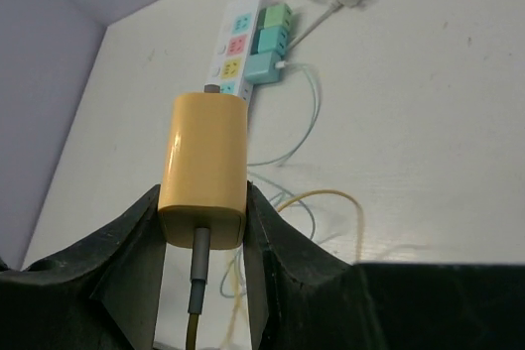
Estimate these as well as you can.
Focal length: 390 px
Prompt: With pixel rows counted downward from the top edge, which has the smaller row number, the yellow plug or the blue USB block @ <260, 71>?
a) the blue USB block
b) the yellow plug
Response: a)

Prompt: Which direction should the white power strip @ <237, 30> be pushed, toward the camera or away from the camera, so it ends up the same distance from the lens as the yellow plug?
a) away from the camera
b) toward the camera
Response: b)

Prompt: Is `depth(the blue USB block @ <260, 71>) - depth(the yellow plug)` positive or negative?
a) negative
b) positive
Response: b)

